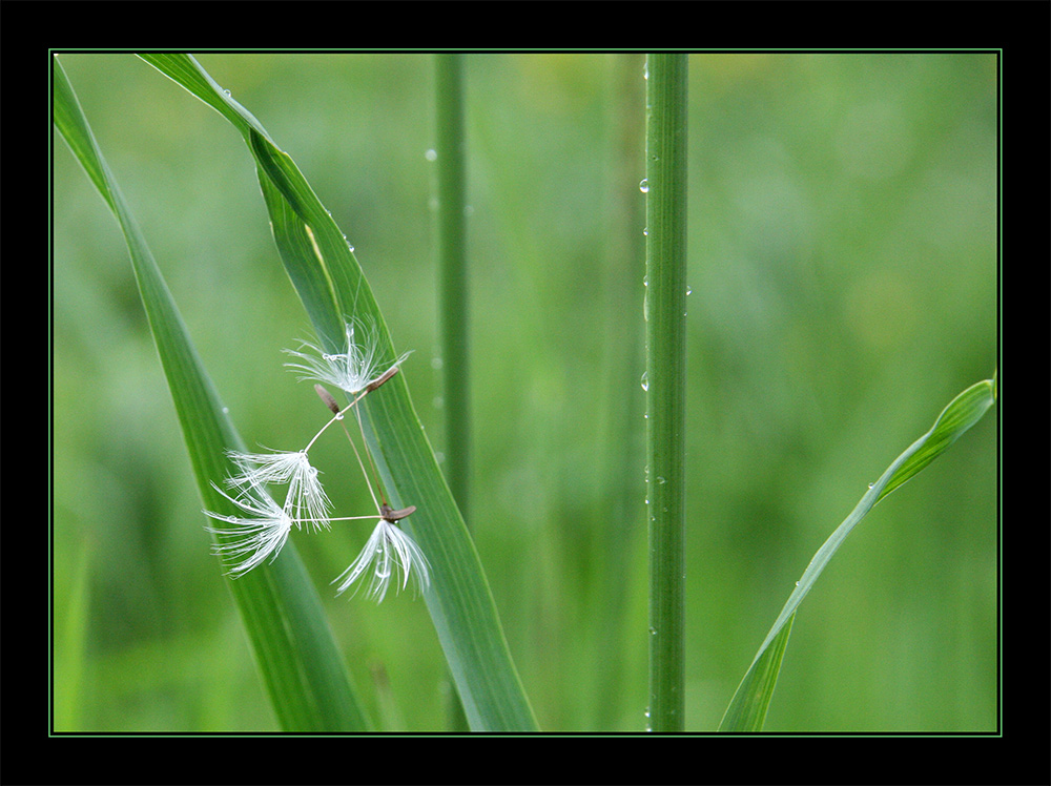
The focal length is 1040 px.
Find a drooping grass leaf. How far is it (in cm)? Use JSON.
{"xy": [210, 432], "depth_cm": 7.0}
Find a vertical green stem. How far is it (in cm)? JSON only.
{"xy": [666, 390], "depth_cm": 6.5}
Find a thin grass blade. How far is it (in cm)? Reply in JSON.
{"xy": [883, 487], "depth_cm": 6.6}
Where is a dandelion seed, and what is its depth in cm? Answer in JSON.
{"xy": [348, 362], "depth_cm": 6.9}
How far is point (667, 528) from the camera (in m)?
0.066
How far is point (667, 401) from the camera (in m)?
0.065
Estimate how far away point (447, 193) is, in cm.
7.9
